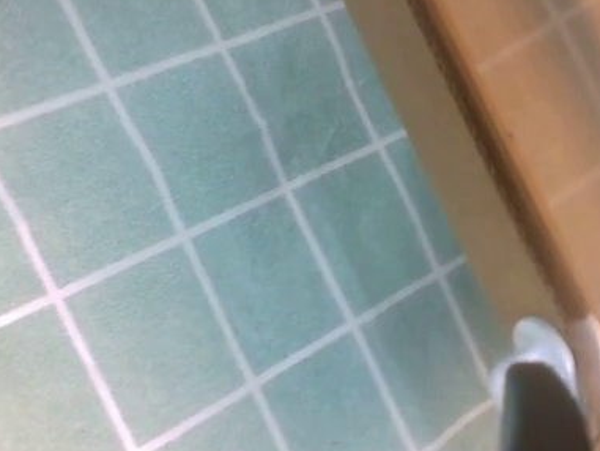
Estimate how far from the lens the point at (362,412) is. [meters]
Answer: Around 0.305 m.
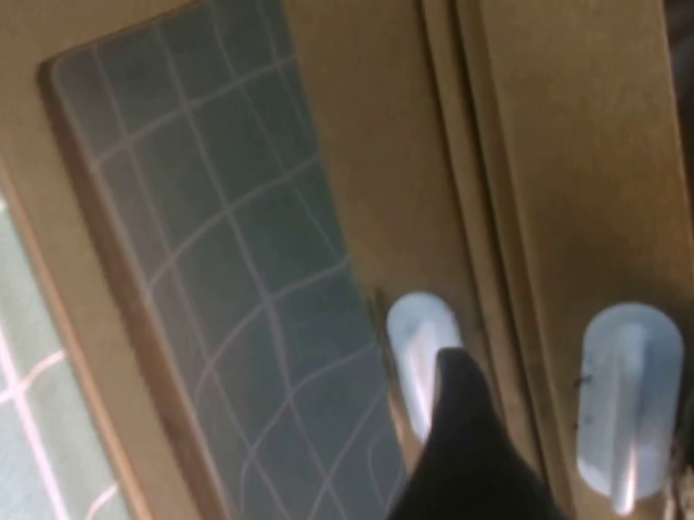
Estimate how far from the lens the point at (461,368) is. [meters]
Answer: Around 0.104 m.
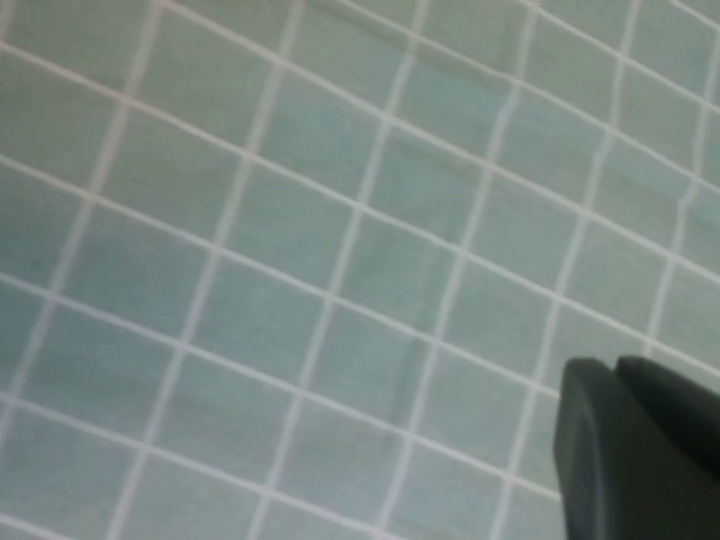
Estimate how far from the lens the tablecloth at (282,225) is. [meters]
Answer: Around 0.277 m.
